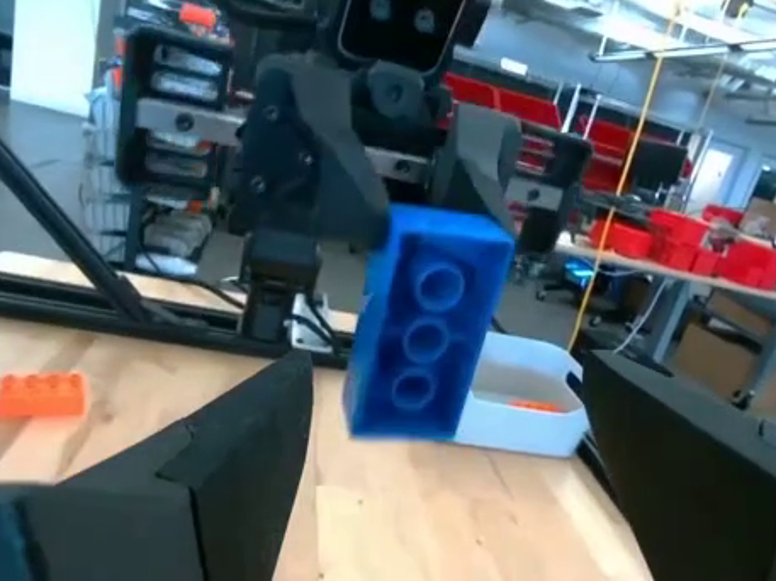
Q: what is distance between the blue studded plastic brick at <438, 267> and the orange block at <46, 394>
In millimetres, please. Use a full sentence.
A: The 3D distance between the blue studded plastic brick at <438, 267> and the orange block at <46, 394> comes to 441 mm.
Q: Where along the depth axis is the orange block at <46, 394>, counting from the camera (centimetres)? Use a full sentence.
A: From where the picture was taken, the orange block at <46, 394> is about 44.9 cm away.
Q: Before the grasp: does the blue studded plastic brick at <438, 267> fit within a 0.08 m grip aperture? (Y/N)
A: Y
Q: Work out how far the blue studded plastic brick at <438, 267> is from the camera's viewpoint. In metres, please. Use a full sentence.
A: The blue studded plastic brick at <438, 267> has a depth from the camera of 0.141 m.
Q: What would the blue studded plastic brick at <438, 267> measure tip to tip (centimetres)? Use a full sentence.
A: Tip to tip, the blue studded plastic brick at <438, 267> measures about 6.7 cm.
